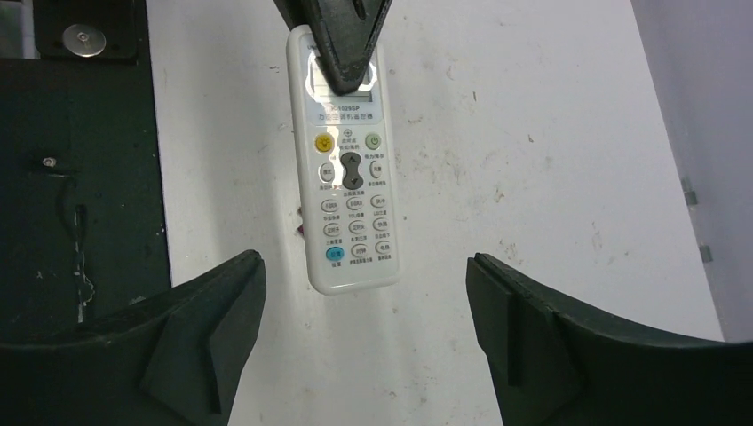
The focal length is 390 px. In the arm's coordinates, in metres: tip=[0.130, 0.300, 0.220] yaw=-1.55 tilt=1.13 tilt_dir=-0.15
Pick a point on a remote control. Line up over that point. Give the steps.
Remote control: at (341, 123)
Going straight down, the gripper lands at: (339, 267)
Error right in the image: about -0.005 m
Error up in the image: about 0.067 m
Image right, in the arm's axes = (cos(yaw), sin(yaw)) = (cos(-1.55), sin(-1.55)) = (0.021, -1.000)
Image up, in the arm's axes = (-sin(yaw), cos(yaw)) = (1.000, 0.021)
Move = error right * image right + error up * image up = -0.005 * (0.021, -1.000) + 0.067 * (1.000, 0.021) = (0.067, 0.006) m
Target = tip + move = (0.130, 0.300) + (0.067, 0.006) = (0.197, 0.306) m
Length of the move = sqrt(0.067^2 + 0.006^2) = 0.067 m
Lined up already (within 0.02 m)? 0.067 >= 0.02, so no
